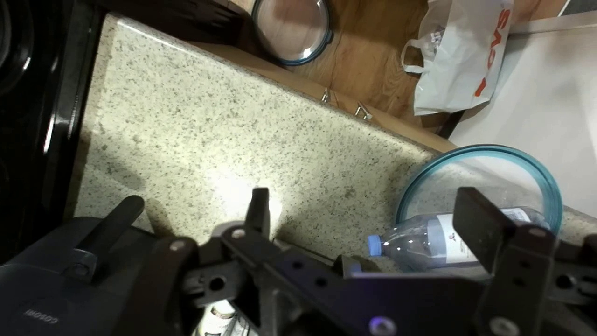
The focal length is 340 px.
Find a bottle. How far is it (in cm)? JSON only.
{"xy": [423, 244], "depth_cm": 51.0}
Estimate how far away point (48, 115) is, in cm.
50.7
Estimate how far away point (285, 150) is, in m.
0.549
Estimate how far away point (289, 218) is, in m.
0.587
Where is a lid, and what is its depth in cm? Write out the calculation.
Pixel: (291, 21)
Endpoints: (256, 32), (331, 32)
Size in pixels = 331 - 256 = 75 px
True size ≈ 28.4 cm
Depth = focal length · true size / size in pixels = 340 · 28.4 / 75 = 128.7 cm
